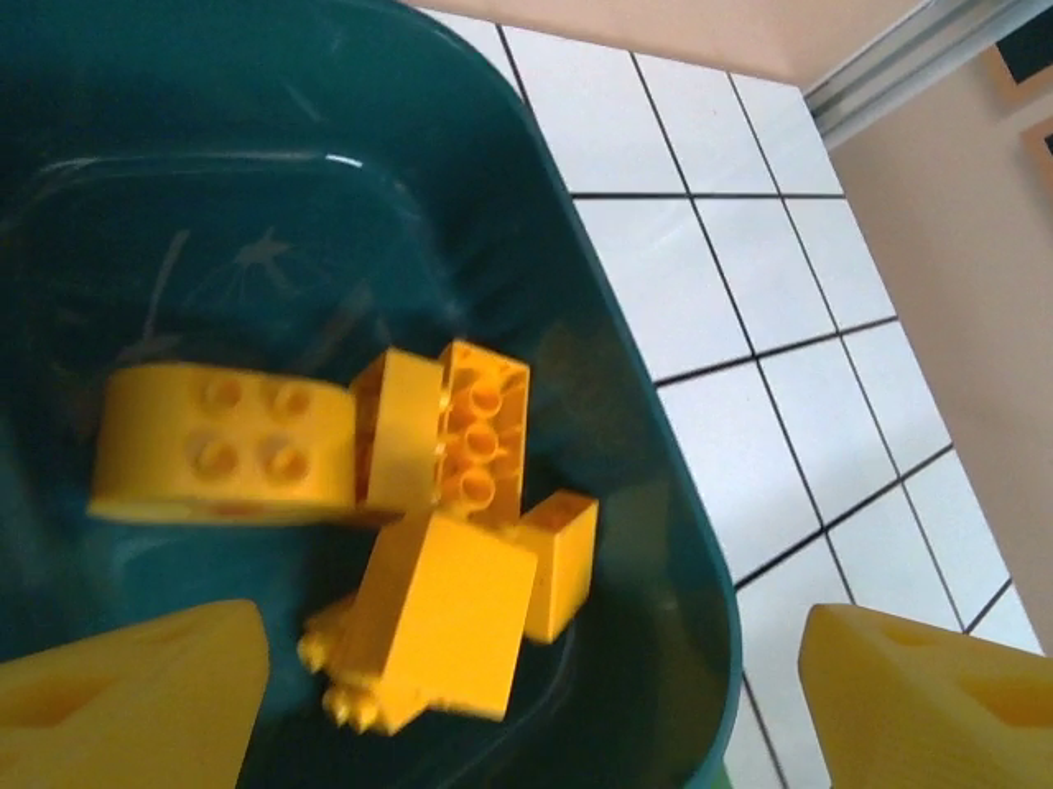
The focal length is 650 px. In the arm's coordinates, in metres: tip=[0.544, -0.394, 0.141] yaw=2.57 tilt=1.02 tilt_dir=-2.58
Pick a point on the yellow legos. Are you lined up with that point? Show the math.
Yellow legos: at (445, 576)
Spot straight below the gripper: (369, 651)
Offset right in the picture ≈ 0.013 m
Offset up in the picture ≈ 0.017 m
Picture right, in the arm's axes = (cos(yaw), sin(yaw)) = (cos(2.57), sin(2.57)) = (-0.841, 0.541)
Picture up, in the arm's axes = (-sin(yaw), cos(yaw)) = (-0.541, -0.841)
Move = offset right × picture right + offset up × picture up = 0.013 × (-0.841, 0.541) + 0.017 × (-0.541, -0.841) = (-0.020, -0.007) m
Target = tip + move = (0.544, -0.394) + (-0.020, -0.007) = (0.524, -0.401) m
Length of the move = √((-0.020)² + (-0.007)²) = 0.021 m
Lined up (within 0.02 m)? 0.021 ≥ 0.02, so no
